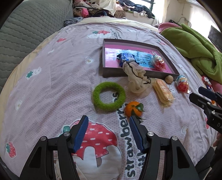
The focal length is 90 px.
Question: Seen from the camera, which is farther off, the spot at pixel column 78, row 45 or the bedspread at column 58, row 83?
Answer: the spot at pixel column 78, row 45

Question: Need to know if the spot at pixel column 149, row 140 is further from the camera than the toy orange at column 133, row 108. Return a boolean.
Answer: false

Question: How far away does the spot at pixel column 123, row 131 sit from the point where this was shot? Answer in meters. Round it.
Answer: 0.16m

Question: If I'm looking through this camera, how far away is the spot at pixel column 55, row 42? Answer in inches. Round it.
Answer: 15in

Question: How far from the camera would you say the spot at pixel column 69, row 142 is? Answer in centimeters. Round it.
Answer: 7cm

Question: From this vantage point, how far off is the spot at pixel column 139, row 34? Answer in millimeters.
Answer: 503mm

